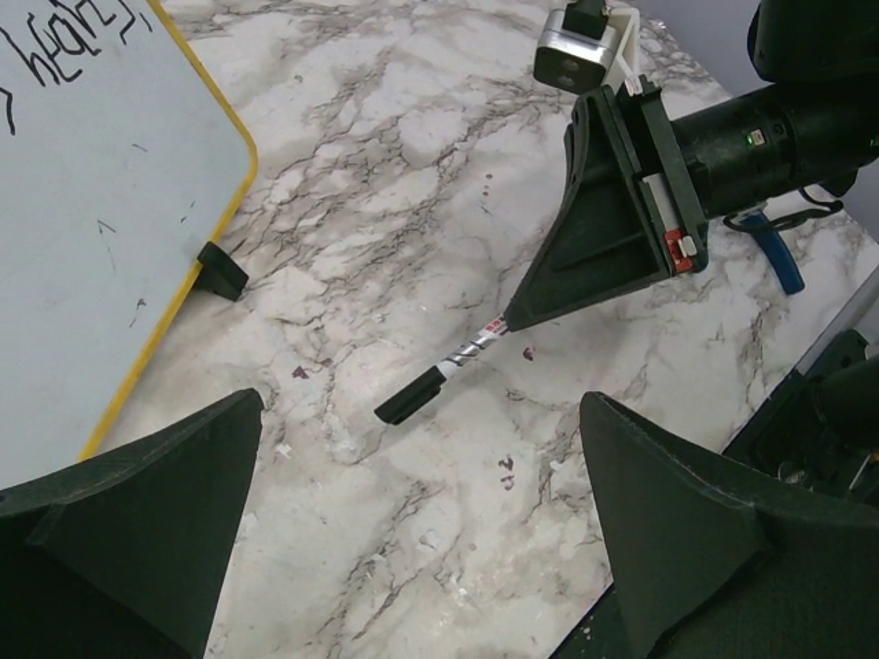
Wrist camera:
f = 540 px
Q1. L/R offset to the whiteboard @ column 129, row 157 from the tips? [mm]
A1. left: 145 mm

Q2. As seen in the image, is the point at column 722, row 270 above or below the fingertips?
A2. above

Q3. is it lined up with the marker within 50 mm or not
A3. no

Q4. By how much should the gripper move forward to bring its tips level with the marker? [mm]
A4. approximately 82 mm

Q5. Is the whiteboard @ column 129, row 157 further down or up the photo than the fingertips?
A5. up

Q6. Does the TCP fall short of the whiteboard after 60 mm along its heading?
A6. yes

